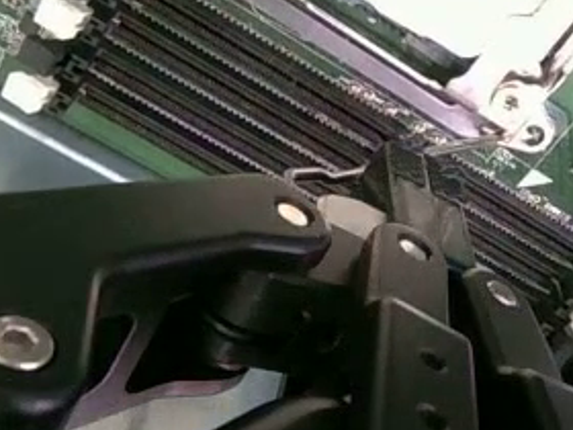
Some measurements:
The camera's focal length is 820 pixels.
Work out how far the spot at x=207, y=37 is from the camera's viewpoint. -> about 18.8 cm
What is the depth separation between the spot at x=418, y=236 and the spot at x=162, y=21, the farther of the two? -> about 6.8 cm
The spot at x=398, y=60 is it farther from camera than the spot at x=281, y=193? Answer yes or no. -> yes
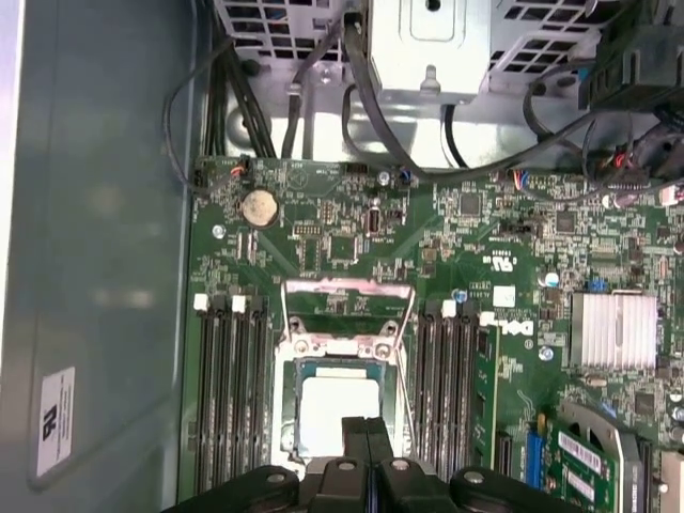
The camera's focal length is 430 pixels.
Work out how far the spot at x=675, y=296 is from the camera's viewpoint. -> about 25.2 cm
